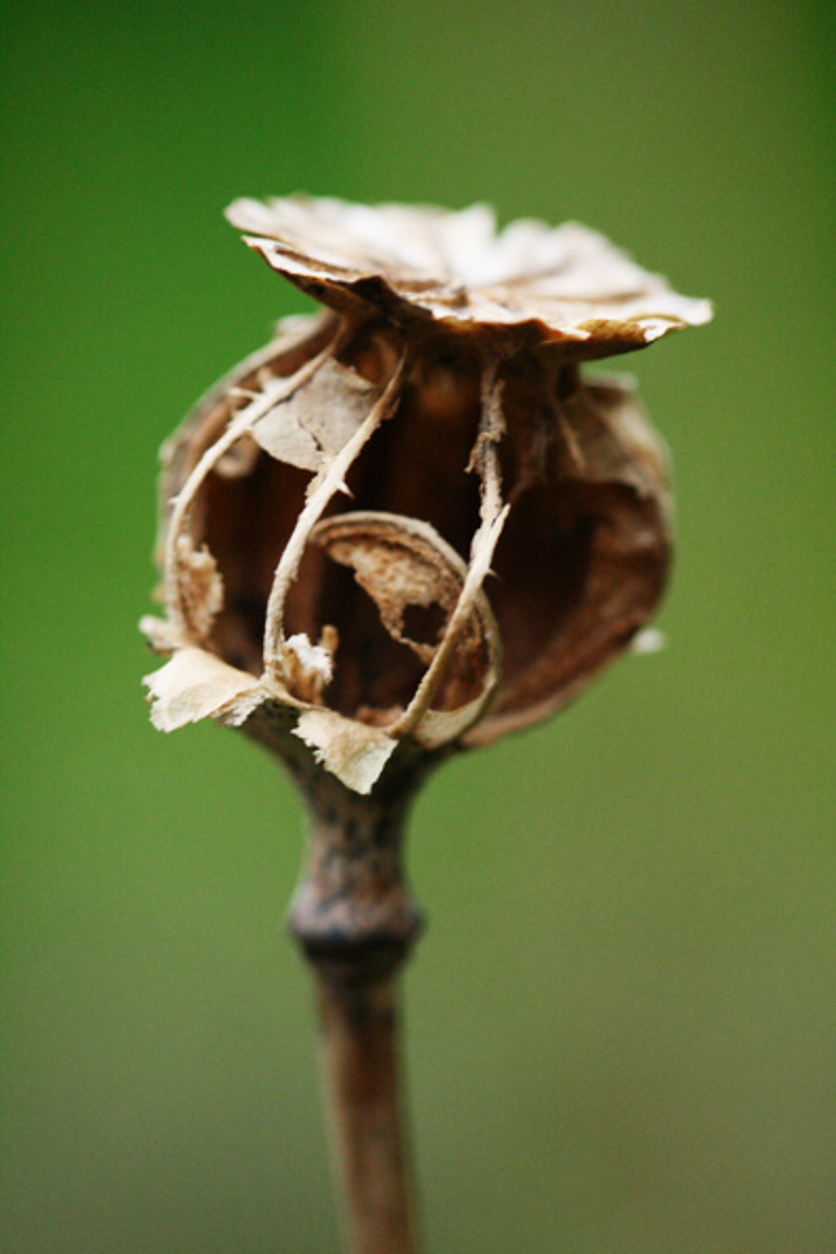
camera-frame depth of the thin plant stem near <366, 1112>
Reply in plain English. Maybe 11.2 cm.
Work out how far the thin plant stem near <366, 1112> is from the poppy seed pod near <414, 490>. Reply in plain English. The distance is about 3.8 cm.
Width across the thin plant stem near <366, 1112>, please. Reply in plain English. I'd estimate 0.4 cm.
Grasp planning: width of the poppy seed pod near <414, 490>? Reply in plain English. Around 2.7 cm across.
